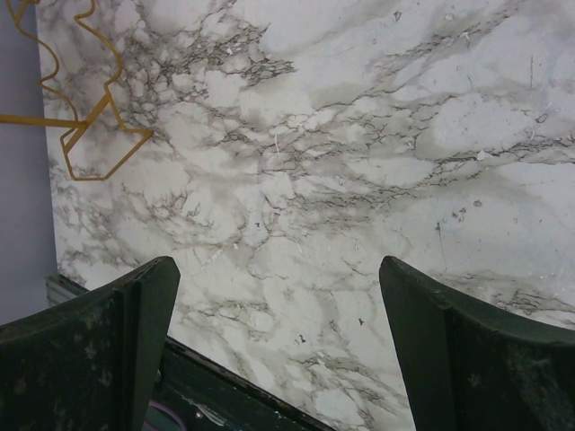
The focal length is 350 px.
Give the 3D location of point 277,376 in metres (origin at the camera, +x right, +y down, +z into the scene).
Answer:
(-0.016, 0.193, 0.425)

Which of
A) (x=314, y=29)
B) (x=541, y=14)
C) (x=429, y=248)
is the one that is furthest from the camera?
(x=314, y=29)

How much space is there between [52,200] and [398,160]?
0.676m

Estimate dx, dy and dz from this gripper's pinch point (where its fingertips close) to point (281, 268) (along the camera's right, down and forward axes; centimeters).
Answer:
(-0.4, 3.8, 24.7)

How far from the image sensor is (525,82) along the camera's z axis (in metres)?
0.248

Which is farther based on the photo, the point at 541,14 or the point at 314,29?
the point at 314,29

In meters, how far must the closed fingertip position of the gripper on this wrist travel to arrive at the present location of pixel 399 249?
0.199

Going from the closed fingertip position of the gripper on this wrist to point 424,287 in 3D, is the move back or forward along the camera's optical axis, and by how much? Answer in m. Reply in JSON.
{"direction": "back", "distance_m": 0.047}

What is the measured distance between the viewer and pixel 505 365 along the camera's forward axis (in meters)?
0.061

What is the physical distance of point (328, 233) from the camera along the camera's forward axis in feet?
1.166

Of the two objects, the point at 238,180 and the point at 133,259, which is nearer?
the point at 238,180

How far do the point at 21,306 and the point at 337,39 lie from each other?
80.7 cm

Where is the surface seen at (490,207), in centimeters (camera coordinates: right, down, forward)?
(15.6, -0.8, 27.2)

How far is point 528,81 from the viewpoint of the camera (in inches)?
9.71

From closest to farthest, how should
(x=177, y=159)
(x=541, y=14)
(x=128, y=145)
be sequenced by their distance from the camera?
(x=541, y=14) → (x=177, y=159) → (x=128, y=145)

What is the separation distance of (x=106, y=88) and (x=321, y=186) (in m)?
0.302

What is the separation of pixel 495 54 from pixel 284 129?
0.193 m

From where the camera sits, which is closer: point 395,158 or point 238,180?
point 395,158

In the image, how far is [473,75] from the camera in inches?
10.44

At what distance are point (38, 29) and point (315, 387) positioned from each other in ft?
2.416

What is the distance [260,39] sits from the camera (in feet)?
1.194

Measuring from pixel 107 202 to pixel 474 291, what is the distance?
0.543 metres

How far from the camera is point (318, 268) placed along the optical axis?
369 mm

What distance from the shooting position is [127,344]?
0.339ft

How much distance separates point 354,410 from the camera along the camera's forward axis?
1.220 ft

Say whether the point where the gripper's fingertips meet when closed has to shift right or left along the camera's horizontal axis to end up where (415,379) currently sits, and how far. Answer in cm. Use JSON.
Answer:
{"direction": "right", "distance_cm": 4.4}

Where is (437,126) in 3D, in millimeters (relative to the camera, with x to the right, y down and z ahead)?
(120, -75, 284)
